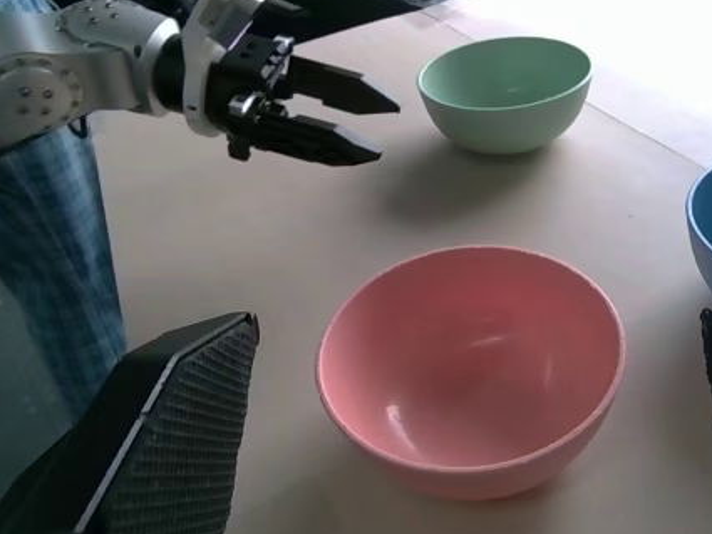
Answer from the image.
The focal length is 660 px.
Which is closer: pixel column 608, row 210, pixel column 335, row 367?
pixel column 335, row 367
Which is closer: pixel column 501, row 422, pixel column 166, row 27?
pixel column 501, row 422
Which is closer: pixel column 230, row 29, pixel column 345, row 223?
pixel column 230, row 29
How far does pixel column 516, row 410 lie from the point of view of this shot? (in centimeters) Leave out the unit.
30.3
What is the distance between pixel column 335, row 367 and pixel column 608, row 210, measured point to point? (in centimeters) Leave out the unit.
22.6
